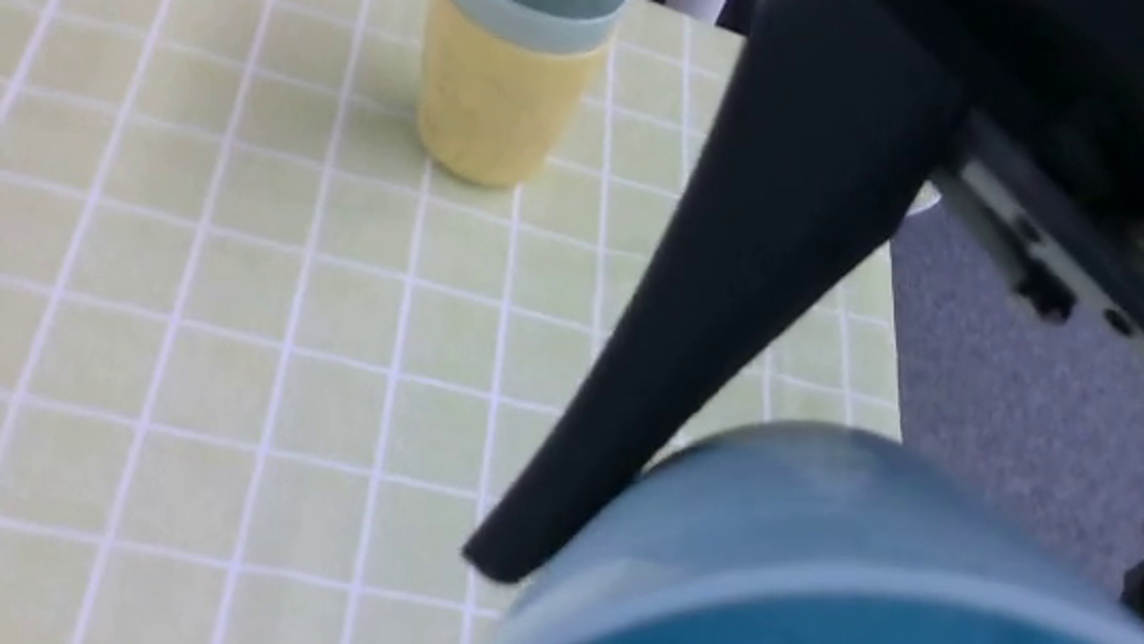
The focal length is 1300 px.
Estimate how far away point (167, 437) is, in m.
0.481
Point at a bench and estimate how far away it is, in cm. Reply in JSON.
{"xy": [193, 396], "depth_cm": 49.5}
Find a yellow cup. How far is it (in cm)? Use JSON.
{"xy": [505, 97], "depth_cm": 56.8}
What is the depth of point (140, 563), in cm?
44.8
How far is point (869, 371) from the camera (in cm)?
64.0
